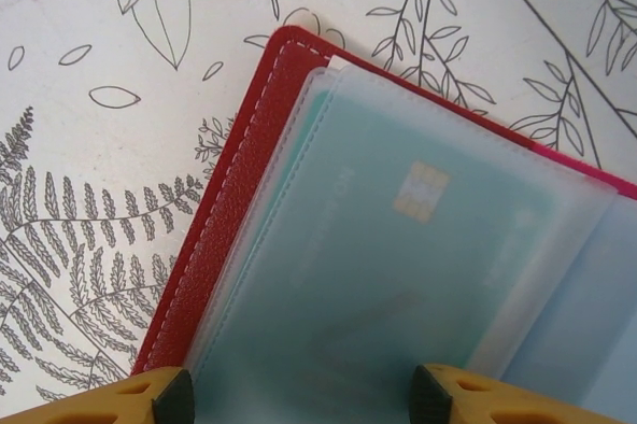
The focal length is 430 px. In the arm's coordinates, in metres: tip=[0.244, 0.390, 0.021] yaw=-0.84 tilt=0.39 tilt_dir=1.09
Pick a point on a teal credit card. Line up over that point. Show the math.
Teal credit card: pixel (385, 255)
Where the gripper would land: (306, 377)
Error right in the image ≈ 0.018 m
Error up in the image ≈ 0.029 m
Image right, in the arm's axes = (cos(yaw), sin(yaw)) = (cos(-0.84), sin(-0.84)) = (0.667, -0.745)
Image up, in the arm's axes = (-sin(yaw), cos(yaw)) = (0.745, 0.667)
Move = error right · image right + error up · image up = 0.018 · (0.667, -0.745) + 0.029 · (0.745, 0.667) = (0.034, 0.006) m
New position = tip + move = (0.244, 0.390) + (0.034, 0.006) = (0.278, 0.396) m
Distance to move = √(0.034² + 0.006²) = 0.035 m
Lined up before the move (within 0.02 m)? 0.035 ≥ 0.02, so no
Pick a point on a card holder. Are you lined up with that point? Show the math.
Card holder: pixel (224, 191)
Where the gripper would land: (306, 377)
Error right in the image ≈ -0.019 m
Error up in the image ≈ 0.043 m
Image right, in the arm's axes = (cos(yaw), sin(yaw)) = (cos(-0.84), sin(-0.84)) = (0.667, -0.745)
Image up, in the arm's axes = (-sin(yaw), cos(yaw)) = (0.745, 0.667)
Move = error right · image right + error up · image up = -0.019 · (0.667, -0.745) + 0.043 · (0.745, 0.667) = (0.019, 0.043) m
New position = tip + move = (0.244, 0.390) + (0.019, 0.043) = (0.263, 0.433) m
Distance to move = √(0.019² + 0.043²) = 0.047 m
Lined up (within 0.02 m)? 0.047 ≥ 0.02, so no
